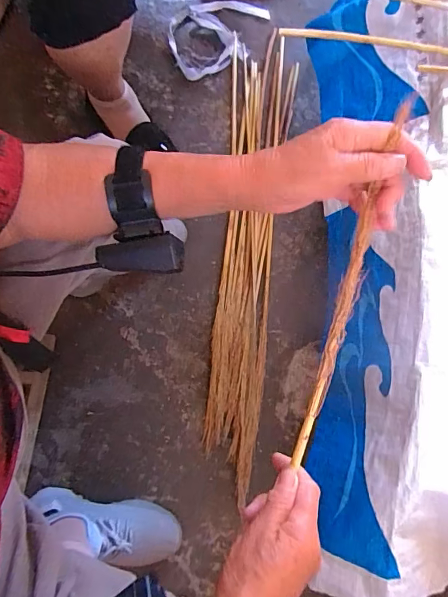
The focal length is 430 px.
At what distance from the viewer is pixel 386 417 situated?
531 millimetres

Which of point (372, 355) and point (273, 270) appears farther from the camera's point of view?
point (273, 270)

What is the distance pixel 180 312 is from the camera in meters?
0.773

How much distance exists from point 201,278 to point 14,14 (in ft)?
2.145

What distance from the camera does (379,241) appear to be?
58.7 centimetres

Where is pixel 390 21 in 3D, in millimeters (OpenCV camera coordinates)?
(257, -430, 654)

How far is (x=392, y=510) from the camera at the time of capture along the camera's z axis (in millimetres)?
478

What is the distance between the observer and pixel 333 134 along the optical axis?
303 millimetres

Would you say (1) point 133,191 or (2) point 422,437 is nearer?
(1) point 133,191

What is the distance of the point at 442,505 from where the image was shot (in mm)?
478

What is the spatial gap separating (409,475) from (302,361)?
32.2 centimetres

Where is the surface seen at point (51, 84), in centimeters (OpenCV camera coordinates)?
(-35.6, -44.0, 84.8)

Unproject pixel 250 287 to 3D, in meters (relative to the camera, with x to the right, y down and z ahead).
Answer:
(0.047, -0.022, 0.784)

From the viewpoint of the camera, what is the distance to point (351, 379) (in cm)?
59.9

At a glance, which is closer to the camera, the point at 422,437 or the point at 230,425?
the point at 422,437

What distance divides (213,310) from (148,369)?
0.505 ft

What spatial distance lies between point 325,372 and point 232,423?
0.415m

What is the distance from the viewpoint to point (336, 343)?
35.4cm

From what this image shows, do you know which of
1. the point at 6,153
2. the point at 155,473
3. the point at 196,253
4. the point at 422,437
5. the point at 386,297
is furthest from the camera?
the point at 196,253

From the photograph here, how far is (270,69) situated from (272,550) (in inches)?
37.04

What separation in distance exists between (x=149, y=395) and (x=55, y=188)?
48.2cm

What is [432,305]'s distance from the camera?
505 millimetres

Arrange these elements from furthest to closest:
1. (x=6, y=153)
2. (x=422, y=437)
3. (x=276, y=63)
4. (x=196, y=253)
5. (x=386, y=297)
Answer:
(x=276, y=63)
(x=196, y=253)
(x=386, y=297)
(x=422, y=437)
(x=6, y=153)
